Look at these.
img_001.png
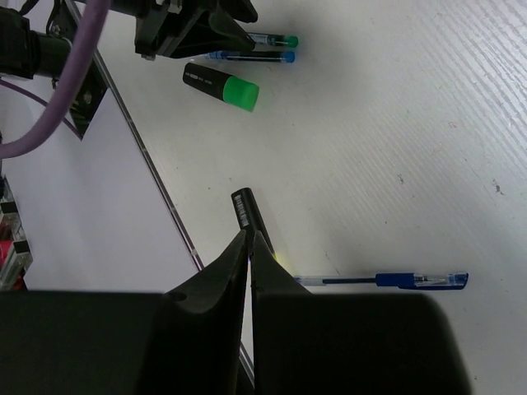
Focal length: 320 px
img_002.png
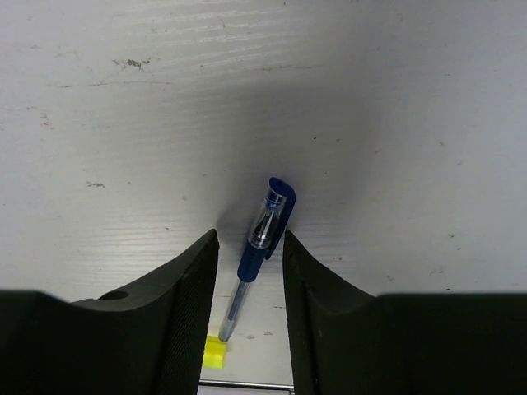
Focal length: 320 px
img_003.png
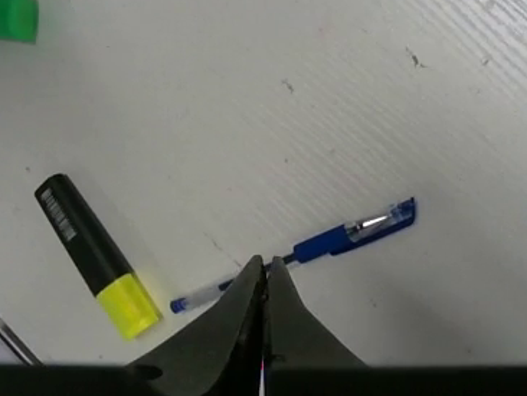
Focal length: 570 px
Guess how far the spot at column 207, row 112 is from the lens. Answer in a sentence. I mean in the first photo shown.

The distance from the camera to the spot at column 207, row 112 is 14.3 inches.

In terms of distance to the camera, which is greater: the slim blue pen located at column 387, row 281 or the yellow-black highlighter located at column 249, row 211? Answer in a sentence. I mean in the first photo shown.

Checking the slim blue pen located at column 387, row 281 against the yellow-black highlighter located at column 249, row 211, the farther from the camera turns out to be the yellow-black highlighter.

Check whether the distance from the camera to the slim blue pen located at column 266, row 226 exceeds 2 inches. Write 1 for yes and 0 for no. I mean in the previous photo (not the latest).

1

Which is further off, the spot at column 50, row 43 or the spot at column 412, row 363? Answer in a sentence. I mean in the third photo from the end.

Of the spot at column 50, row 43 and the spot at column 412, row 363, the one with the larger depth is the spot at column 50, row 43.

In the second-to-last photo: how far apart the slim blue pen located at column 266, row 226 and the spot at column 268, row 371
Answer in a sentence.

The spot at column 268, row 371 lies at a distance from the slim blue pen located at column 266, row 226 of about 7.6 inches.

